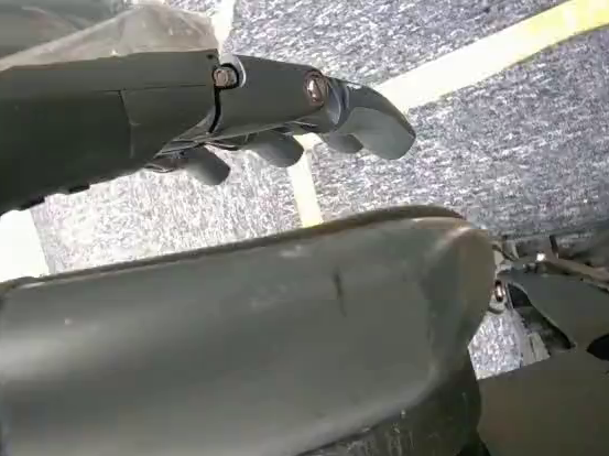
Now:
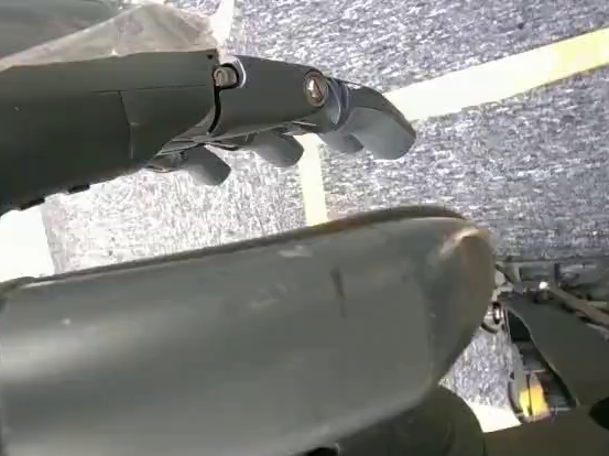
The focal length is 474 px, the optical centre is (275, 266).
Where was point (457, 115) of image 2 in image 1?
[436, 103]
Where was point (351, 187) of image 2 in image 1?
[342, 187]
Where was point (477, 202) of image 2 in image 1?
[466, 185]
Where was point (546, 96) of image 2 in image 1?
[520, 73]
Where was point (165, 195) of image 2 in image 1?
[163, 218]
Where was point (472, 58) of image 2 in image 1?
[444, 47]
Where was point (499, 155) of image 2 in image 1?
[482, 137]
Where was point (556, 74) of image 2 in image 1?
[527, 51]
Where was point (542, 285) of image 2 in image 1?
[540, 258]
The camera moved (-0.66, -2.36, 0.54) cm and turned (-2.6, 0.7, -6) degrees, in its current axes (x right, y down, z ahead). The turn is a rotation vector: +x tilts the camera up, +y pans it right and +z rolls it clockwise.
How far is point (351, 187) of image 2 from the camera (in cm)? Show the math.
In image 1: (342, 187)
Lens distortion: small
Corrected for the turn = (342, 187) rotated by (2.6, -0.7, 6) degrees = (346, 172)
Disparity in y = 172 - 187 = -15 px
Pixels from centre = 172 - 266 = -94 px
Depth = (focal length * move down - pixels from centre * move ahead) / disparity = (474 * (-2.36) - (-94) * 0.54) / (-15) = (-1118.64 - (-50.76)) / (-15) = -1067.88 / (-15) = 71.2 cm
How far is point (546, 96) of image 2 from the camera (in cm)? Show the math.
In image 1: (520, 73)
Lens distortion: small
Corrected for the turn = (520, 73) rotated by (2.6, -0.7, 6) degrees = (537, 76)
Disparity in y = 76 - 96 = -20 px
Pixels from centre = 76 - 266 = -190 px
Depth = (focal length * move down - pixels from centre * move ahead) / disparity = (474 * (-2.36) - (-190) * 0.54) / (-20) = (-1118.64 - (-102.6)) / (-20) = -1016.04 / (-20) = 50.8 cm
